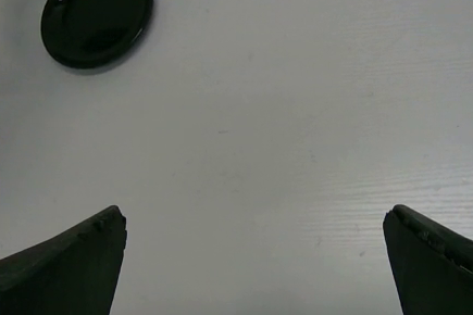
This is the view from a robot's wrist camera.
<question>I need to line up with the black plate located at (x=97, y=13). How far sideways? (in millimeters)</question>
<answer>179 mm left.</answer>
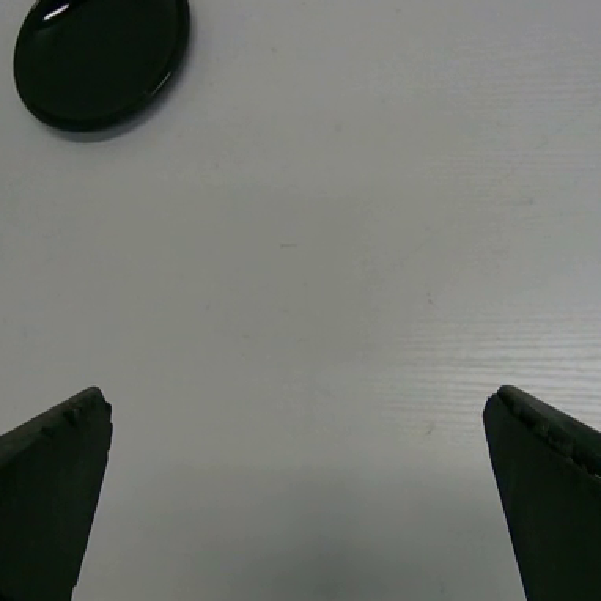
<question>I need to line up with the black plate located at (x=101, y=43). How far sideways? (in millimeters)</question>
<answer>141 mm left.</answer>
